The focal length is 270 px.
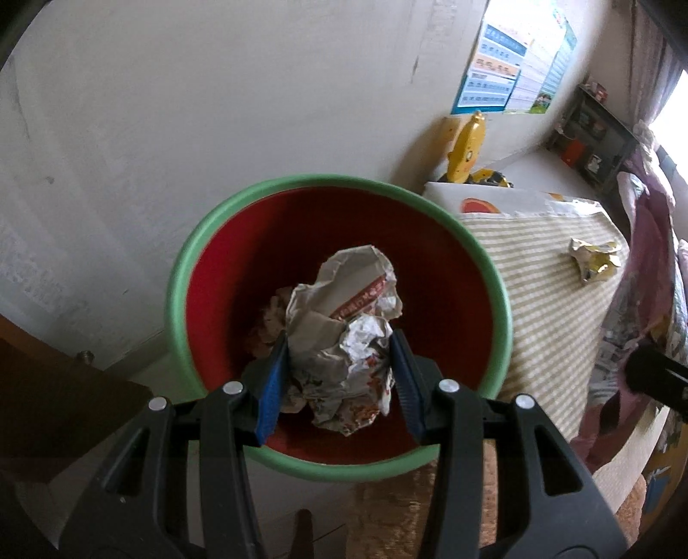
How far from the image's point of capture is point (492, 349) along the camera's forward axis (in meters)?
0.16

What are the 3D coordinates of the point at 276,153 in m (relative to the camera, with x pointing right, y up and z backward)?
(-0.102, 0.181, -0.376)

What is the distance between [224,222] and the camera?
0.626 feet

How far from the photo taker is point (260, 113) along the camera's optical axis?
0.993ft

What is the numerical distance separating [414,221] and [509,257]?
11.7 cm

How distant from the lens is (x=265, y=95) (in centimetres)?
28.4

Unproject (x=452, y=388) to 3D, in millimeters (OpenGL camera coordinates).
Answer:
(35, -38, -74)

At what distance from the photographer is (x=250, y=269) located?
25.7cm

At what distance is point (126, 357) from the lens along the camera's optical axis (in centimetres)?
44.9

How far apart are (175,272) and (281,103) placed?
28.2 centimetres

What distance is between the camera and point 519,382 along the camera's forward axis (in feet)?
0.58

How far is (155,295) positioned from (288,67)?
0.45 metres

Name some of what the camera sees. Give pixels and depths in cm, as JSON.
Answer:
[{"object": "crumpled wrapper", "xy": [344, 339], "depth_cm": 9.6}, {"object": "bin", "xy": [193, 275], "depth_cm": 16.7}]

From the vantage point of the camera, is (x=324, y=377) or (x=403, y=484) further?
(x=403, y=484)

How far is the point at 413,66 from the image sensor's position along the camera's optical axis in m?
0.37

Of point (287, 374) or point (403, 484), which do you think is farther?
point (403, 484)

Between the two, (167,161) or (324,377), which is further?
(167,161)

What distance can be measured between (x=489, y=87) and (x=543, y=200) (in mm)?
488
